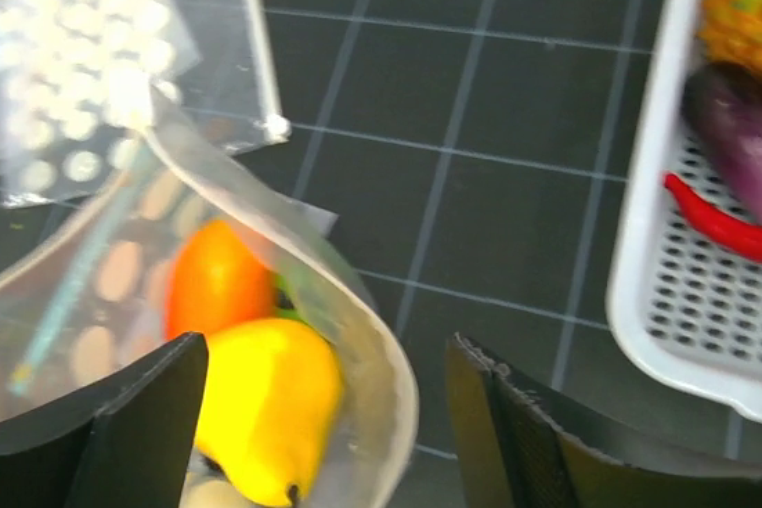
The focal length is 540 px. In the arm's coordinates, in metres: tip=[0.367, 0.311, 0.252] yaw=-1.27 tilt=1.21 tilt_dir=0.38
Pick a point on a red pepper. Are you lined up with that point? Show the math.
Red pepper: pixel (747, 238)
Spot straight below the gripper: (401, 421)
Error right in the picture ~ 0.211 m
Error up in the picture ~ 0.098 m
Picture right, in the arm's axes = (cos(yaw), sin(yaw)) = (cos(-1.27), sin(-1.27)) = (0.296, -0.955)
Picture up, in the arm's axes = (-sin(yaw), cos(yaw)) = (0.955, 0.296)
Move = error right * picture right + error up * picture up = 0.211 * (0.296, -0.955) + 0.098 * (0.955, 0.296) = (0.156, -0.172) m
New position = tip + move = (0.367, 0.311) + (0.156, -0.172) = (0.523, 0.139) m
Length of the move = sqrt(0.156**2 + (-0.172)**2) = 0.232 m
Lined up (within 0.02 m)? 0.232 >= 0.02, so no
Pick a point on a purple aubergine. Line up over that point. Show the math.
Purple aubergine: pixel (725, 105)
Spot straight below the gripper: (401, 421)
Error right in the picture ~ 0.214 m
Error up in the picture ~ 0.185 m
Picture right, in the arm's axes = (cos(yaw), sin(yaw)) = (cos(-1.27), sin(-1.27)) = (0.296, -0.955)
Picture up, in the arm's axes = (-sin(yaw), cos(yaw)) = (0.955, 0.296)
Move = error right * picture right + error up * picture up = 0.214 * (0.296, -0.955) + 0.185 * (0.955, 0.296) = (0.240, -0.150) m
New position = tip + move = (0.367, 0.311) + (0.240, -0.150) = (0.607, 0.161) m
Length of the move = sqrt(0.240**2 + (-0.150)**2) = 0.283 m
Already lined up (within 0.02 m)? 0.283 >= 0.02, so no
